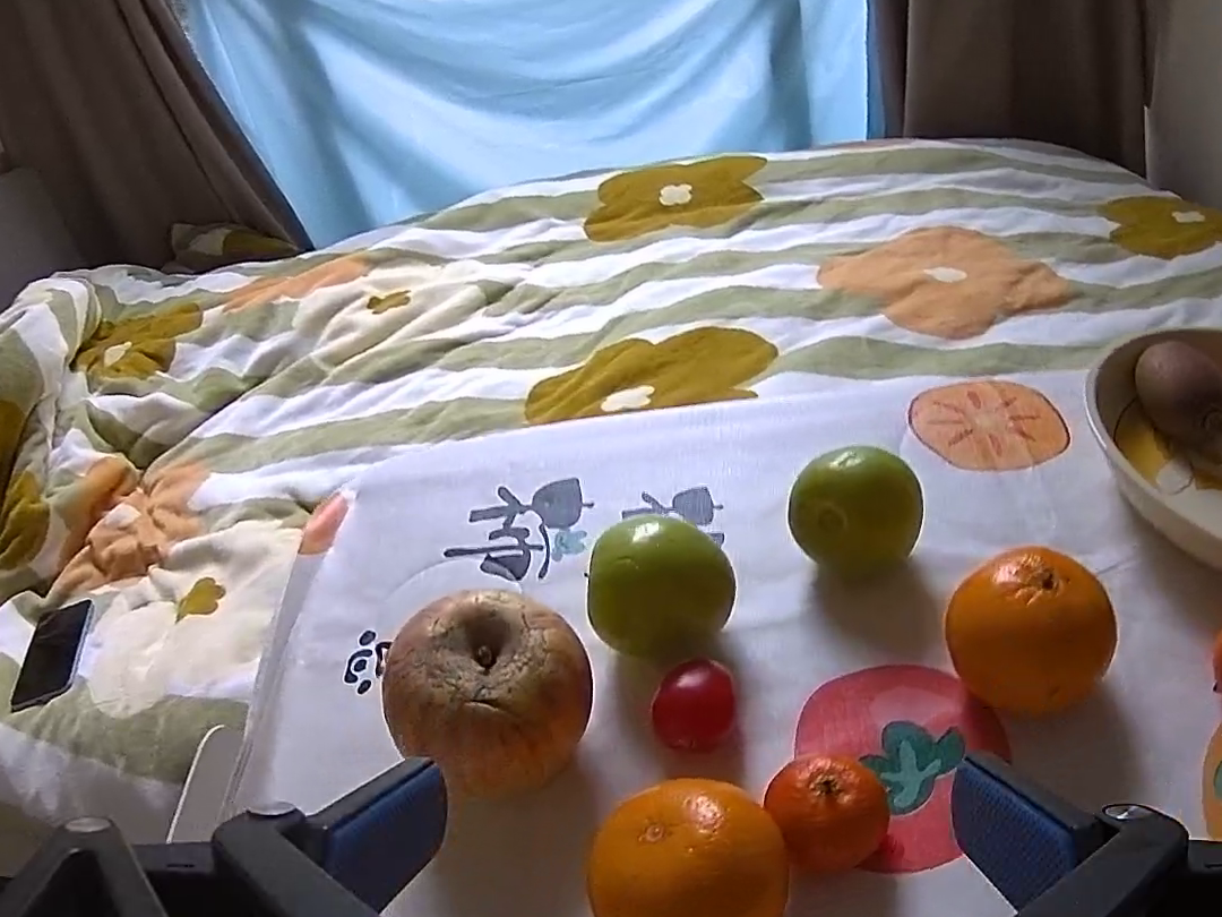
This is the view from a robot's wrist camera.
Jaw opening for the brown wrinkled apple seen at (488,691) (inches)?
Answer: 2.7 inches.
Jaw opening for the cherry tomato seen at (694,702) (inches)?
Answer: 1.2 inches.
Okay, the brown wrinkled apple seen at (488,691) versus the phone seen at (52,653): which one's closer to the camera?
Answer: The brown wrinkled apple.
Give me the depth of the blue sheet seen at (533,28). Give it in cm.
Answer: 131.2 centimeters.
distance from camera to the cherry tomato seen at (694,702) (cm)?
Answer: 28.1 centimeters.
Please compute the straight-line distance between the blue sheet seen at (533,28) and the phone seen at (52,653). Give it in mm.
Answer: 1321 millimeters.
